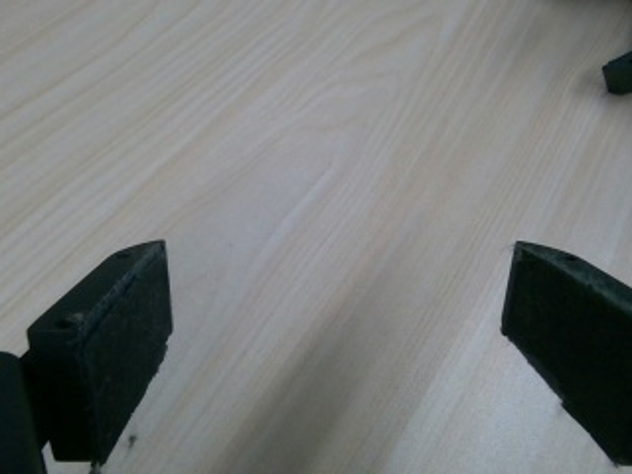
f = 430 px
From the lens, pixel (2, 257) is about 0.166 meters away.
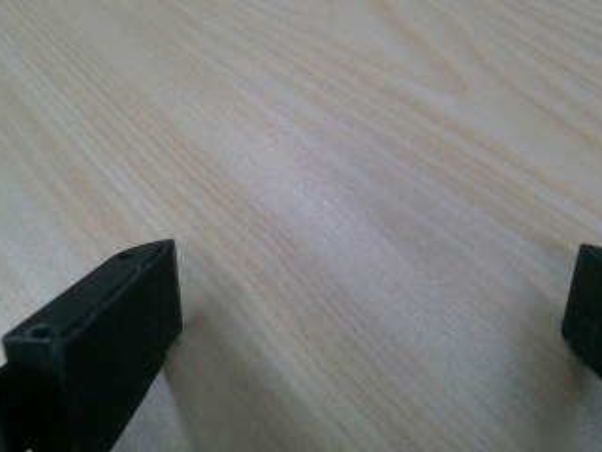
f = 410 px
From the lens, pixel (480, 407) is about 0.087 meters away.
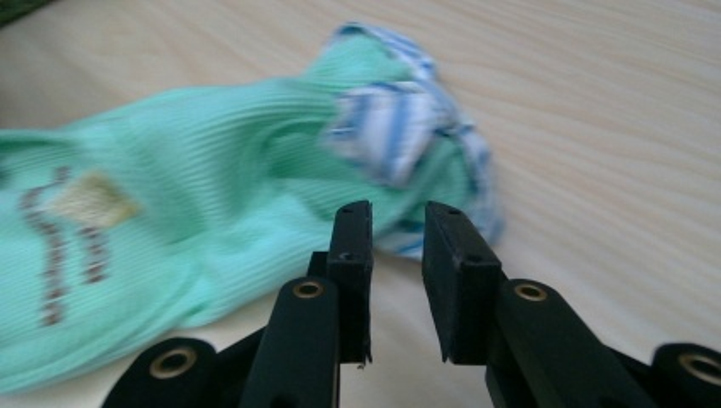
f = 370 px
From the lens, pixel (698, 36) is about 0.198 meters away.
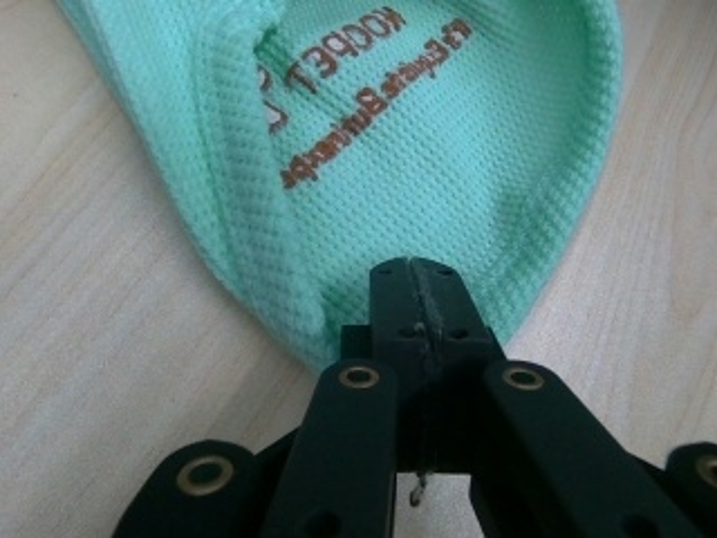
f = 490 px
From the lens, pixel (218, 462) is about 0.058 meters away.
